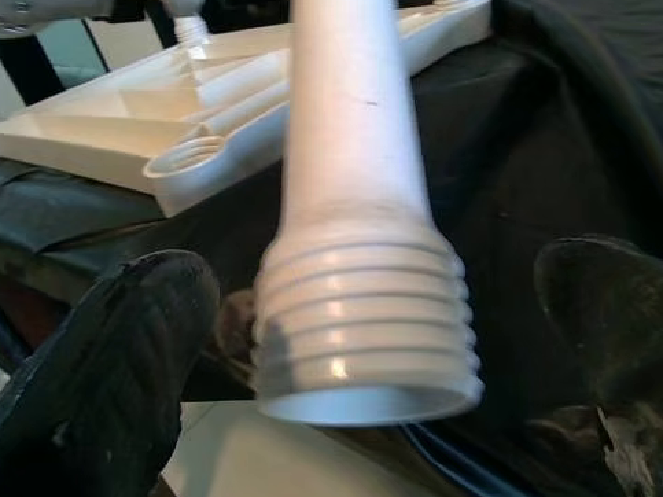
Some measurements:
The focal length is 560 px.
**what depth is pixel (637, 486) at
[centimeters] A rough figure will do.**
8

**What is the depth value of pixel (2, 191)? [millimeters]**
482

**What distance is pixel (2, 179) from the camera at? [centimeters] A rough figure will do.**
51

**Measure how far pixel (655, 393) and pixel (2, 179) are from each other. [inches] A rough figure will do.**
22

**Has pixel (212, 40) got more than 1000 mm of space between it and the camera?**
no

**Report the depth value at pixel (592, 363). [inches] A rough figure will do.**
3

